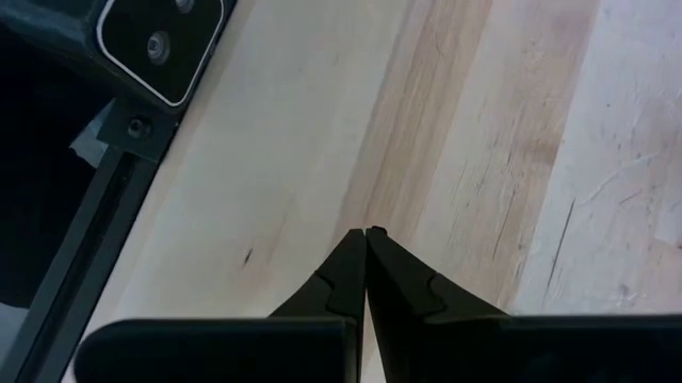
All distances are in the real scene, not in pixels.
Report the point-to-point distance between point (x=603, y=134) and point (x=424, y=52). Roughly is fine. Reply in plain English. Around 8 cm, point to point.
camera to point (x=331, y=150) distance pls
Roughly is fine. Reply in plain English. Approximately 13 cm.
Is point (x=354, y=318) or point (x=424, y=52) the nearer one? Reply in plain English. Point (x=354, y=318) is nearer.
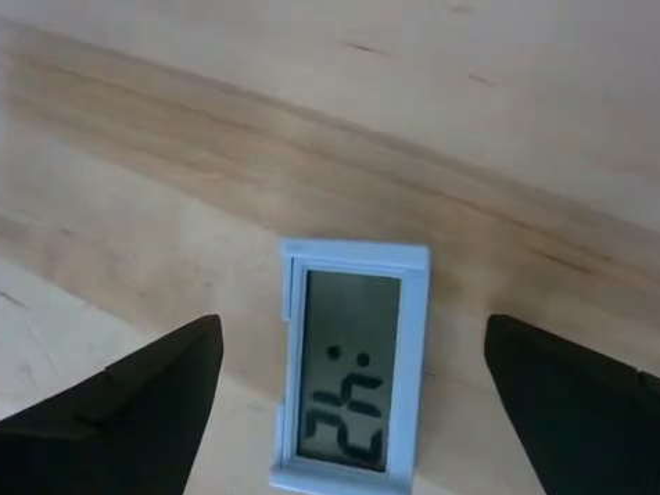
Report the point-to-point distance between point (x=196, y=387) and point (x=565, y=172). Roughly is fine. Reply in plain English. Around 9 cm, point to point.
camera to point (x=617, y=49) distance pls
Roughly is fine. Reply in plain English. Approximately 10 cm.
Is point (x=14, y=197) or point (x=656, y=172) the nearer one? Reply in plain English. Point (x=656, y=172) is nearer.
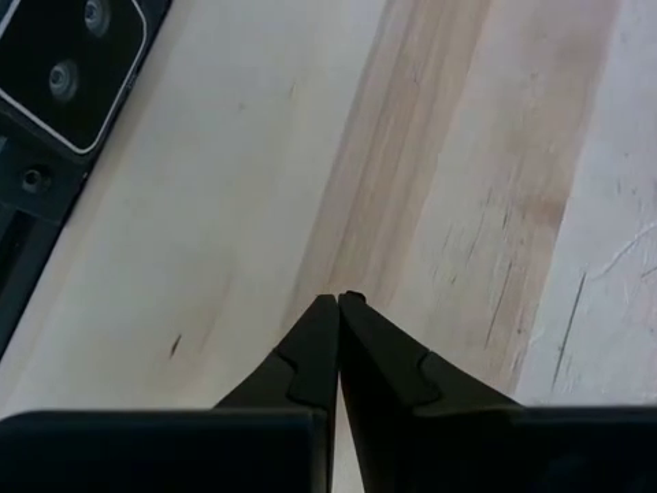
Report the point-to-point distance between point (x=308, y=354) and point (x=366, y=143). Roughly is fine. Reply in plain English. Around 9 cm, point to point.
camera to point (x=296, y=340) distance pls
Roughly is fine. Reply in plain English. Approximately 8 cm.
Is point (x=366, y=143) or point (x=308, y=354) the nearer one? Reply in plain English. Point (x=308, y=354) is nearer.
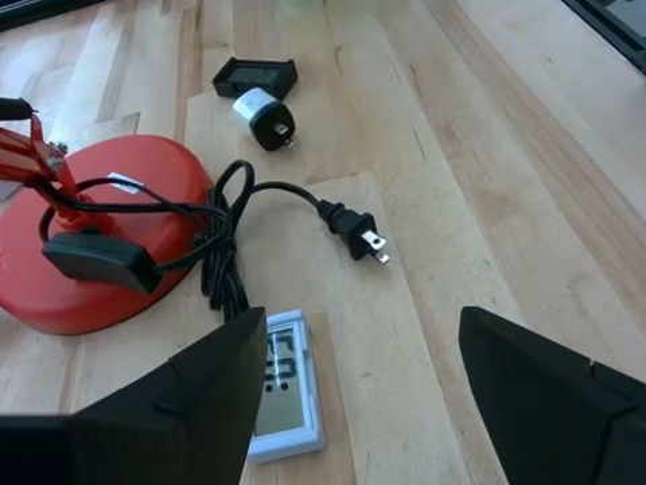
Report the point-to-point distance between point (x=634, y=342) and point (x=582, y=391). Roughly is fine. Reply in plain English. Around 15 cm, point to point.
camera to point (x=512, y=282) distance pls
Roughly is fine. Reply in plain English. Approximately 21 cm.
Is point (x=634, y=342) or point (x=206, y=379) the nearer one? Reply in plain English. Point (x=206, y=379) is nearer.
